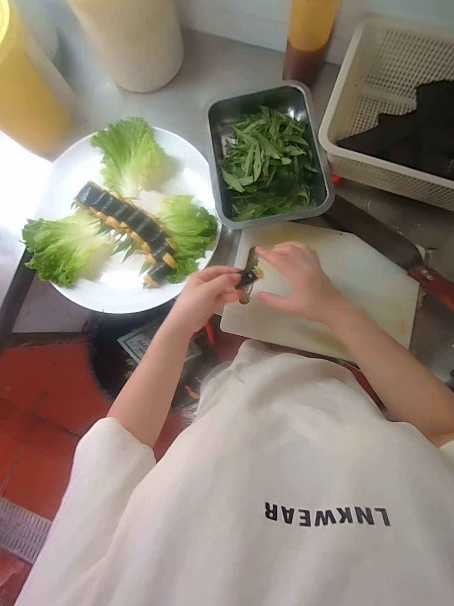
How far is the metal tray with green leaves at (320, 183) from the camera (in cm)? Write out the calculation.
Opposite edges: (248, 93), (280, 222)
Physical size ≈ 23.0 cm
Size in pixels = √((280 - 248)² + (222 - 93)²) = 133 px
Focal length ≈ 270 px
Distance from the camera = focal length × physical size / size in pixels = 270 × 23.0 / 133 = 46.7 cm
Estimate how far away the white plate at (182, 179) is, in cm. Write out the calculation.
Opposite edges: (34, 217), (216, 217)
Physical size ≈ 33.5 cm
Size in pixels = 216 - 34 = 182 px
Distance from the camera = focal length × physical size / size in pixels = 270 × 33.5 / 182 = 49.7 cm
